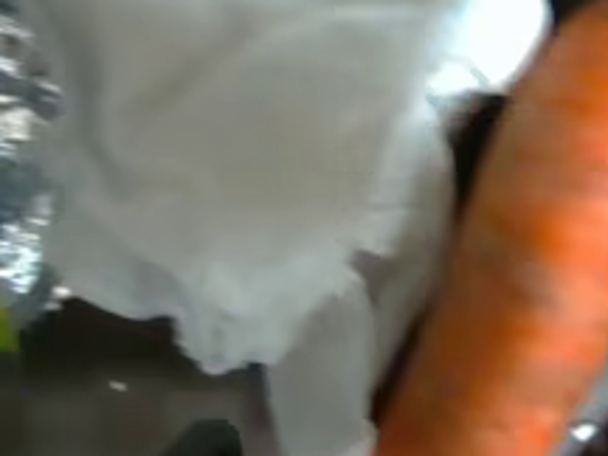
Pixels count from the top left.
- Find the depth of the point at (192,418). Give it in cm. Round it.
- It's roughly 16cm from the lens.
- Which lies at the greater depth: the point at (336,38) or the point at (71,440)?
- That's the point at (71,440).
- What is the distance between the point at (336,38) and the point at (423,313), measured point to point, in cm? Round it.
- About 4cm.
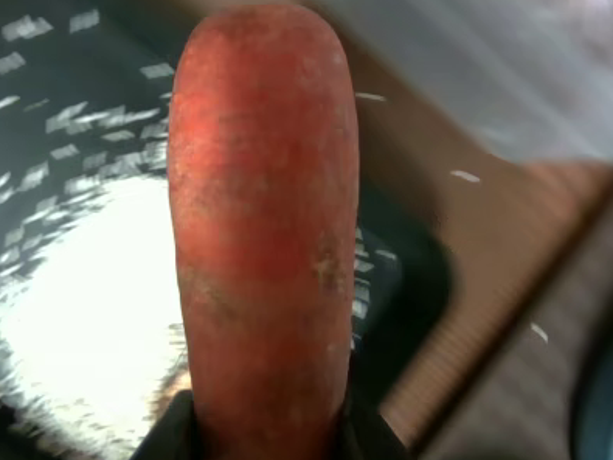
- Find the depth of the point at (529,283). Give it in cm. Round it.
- It's roughly 27cm from the lens.
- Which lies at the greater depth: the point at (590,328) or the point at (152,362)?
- That's the point at (590,328).
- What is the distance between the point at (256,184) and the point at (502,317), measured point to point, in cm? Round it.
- About 23cm.
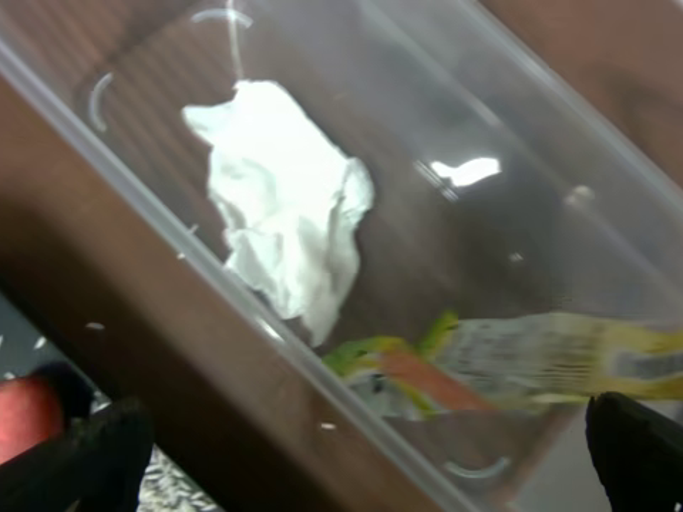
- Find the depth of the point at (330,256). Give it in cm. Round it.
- It's roughly 23cm from the lens.
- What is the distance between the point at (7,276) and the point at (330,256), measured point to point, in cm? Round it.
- About 15cm.
